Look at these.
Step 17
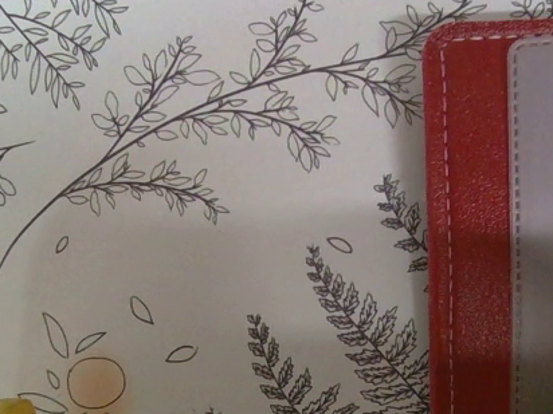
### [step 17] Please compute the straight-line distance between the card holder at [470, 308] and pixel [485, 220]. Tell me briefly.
Best guess: 1.6cm.

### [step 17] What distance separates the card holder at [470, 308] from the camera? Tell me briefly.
About 9.4cm from the camera.

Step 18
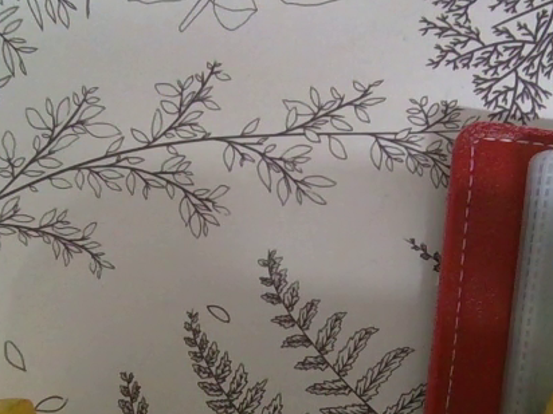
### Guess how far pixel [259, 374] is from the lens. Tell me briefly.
I'd say 10.3cm.

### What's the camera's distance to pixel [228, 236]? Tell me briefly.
I'd say 10.5cm.

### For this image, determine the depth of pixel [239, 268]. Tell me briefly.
Looks like 10.5cm.

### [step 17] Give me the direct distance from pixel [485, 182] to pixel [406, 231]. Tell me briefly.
Close to 1.7cm.

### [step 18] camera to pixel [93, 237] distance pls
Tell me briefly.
It's 10.7cm away.

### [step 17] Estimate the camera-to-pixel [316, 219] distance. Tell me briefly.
The depth is 10.4cm.

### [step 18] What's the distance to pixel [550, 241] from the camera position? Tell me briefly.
About 9.1cm.

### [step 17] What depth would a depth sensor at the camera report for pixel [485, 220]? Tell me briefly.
I'd say 9.4cm.

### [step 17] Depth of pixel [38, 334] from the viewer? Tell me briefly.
About 11.0cm from the camera.

